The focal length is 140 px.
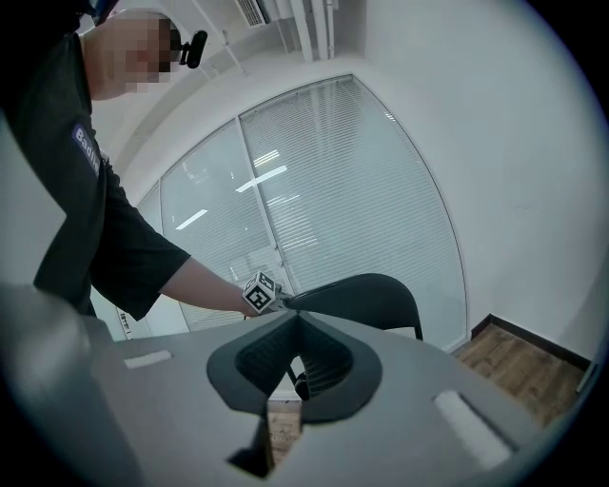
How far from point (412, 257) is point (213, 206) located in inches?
55.38

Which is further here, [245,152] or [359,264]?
[245,152]

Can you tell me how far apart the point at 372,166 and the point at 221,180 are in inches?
42.95

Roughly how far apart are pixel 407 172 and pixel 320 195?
599mm

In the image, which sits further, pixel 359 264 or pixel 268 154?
pixel 268 154

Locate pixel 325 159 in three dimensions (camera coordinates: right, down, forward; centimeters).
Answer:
(14.6, -53.2, 84.9)

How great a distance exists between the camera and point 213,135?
103.7 centimetres

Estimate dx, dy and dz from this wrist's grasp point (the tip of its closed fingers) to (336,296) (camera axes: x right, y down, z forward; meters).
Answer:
(0.102, 0.104, 0.286)

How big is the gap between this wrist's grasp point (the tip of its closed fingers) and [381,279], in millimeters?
356

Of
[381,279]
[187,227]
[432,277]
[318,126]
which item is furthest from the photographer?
[187,227]

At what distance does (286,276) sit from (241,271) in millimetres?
324

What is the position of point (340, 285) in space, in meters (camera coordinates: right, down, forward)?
(0.106, 0.127, 0.397)

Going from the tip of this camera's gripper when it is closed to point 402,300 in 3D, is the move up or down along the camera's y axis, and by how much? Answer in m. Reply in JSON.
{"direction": "down", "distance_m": 0.116}

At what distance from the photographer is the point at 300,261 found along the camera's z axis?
2.800 feet

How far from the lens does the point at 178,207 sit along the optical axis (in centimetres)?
106.5

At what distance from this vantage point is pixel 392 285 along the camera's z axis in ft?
1.190

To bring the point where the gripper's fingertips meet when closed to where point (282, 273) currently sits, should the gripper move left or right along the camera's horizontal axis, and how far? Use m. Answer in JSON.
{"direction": "left", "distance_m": 0.123}

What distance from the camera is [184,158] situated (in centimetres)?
109.6

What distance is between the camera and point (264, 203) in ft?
2.979

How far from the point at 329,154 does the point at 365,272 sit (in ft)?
2.537

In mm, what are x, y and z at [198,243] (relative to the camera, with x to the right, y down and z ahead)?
(-831, 18, 995)

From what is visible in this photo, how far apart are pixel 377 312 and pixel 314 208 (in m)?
0.649

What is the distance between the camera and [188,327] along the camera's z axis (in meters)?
1.048

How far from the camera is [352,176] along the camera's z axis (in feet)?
2.677

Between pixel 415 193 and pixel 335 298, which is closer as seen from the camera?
pixel 335 298

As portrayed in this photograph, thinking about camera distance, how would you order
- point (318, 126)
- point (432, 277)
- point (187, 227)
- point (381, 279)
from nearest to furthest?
point (381, 279) → point (432, 277) → point (318, 126) → point (187, 227)

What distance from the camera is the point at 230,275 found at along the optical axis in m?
0.930
